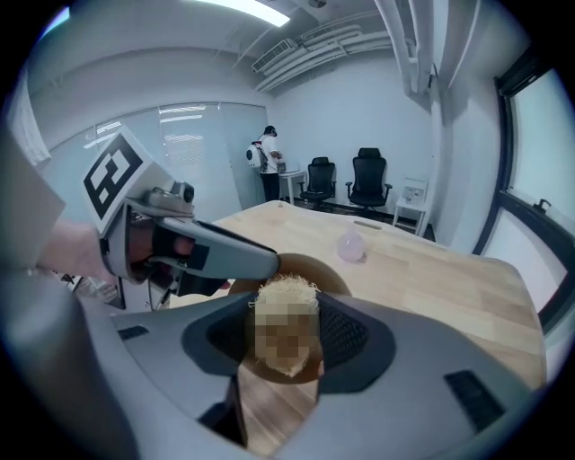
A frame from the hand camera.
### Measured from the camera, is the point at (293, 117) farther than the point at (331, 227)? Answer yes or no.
yes

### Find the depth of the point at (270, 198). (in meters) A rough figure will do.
2.6 m

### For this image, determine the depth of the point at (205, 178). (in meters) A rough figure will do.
2.1 m

